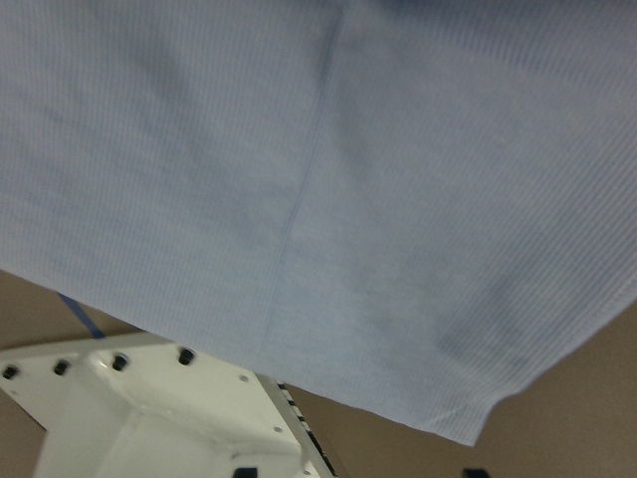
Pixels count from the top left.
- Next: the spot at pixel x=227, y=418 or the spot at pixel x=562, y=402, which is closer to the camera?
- That would be the spot at pixel x=562, y=402.
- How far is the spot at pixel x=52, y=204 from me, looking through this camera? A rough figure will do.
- Looks like 265mm.
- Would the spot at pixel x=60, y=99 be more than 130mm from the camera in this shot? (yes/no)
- yes
